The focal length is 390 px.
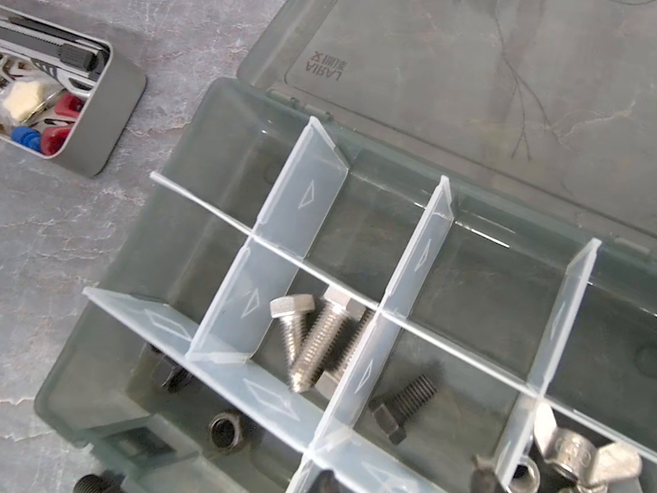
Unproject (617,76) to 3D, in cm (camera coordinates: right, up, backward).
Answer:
(16.7, 9.2, -20.7)

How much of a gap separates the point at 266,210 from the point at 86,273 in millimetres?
184

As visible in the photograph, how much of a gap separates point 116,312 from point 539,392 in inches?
7.95

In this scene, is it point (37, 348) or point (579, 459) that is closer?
point (579, 459)

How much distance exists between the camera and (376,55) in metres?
0.265

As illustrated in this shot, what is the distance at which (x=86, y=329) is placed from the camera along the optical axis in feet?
0.773

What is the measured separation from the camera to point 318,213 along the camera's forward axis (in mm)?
238

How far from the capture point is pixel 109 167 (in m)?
0.332

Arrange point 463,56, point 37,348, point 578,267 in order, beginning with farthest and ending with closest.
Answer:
point 37,348 → point 463,56 → point 578,267

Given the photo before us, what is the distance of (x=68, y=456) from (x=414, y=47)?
0.334 metres

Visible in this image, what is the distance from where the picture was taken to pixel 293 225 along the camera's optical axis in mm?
223

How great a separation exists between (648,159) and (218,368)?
249 millimetres

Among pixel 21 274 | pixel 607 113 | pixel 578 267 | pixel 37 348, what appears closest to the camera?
pixel 578 267

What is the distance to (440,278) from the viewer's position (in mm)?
213

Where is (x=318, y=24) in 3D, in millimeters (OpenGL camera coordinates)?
(-4, 143, -288)

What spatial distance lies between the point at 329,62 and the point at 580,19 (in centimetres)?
16.0

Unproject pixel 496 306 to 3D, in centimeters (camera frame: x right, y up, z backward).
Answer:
(9.1, -3.0, -19.8)

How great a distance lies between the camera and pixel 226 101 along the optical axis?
9.76 inches

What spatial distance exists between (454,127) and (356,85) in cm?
7.1

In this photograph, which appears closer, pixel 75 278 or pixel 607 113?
pixel 607 113

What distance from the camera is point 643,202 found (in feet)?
0.607

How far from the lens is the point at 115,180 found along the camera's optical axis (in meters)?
0.327

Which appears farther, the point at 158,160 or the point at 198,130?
the point at 158,160
